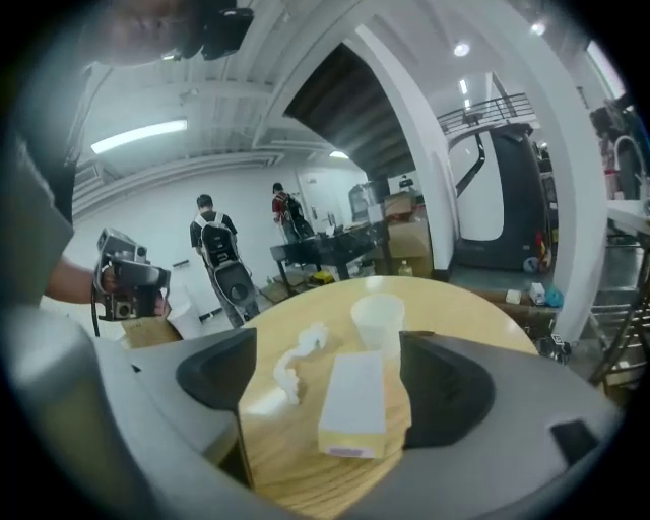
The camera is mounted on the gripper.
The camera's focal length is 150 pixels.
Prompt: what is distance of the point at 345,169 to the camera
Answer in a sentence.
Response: It's roughly 14.1ft from the lens.

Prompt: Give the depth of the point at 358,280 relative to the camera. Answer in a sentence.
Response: It's about 1.6ft away.

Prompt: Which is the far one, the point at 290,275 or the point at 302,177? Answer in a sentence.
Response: It would be the point at 302,177.

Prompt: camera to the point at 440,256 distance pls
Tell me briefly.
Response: 3.1ft.

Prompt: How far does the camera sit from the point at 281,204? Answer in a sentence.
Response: That's 8.1ft.

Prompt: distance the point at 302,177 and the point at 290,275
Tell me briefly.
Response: Somewhere around 7.7ft.

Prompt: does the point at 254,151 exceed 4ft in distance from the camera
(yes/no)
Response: Yes

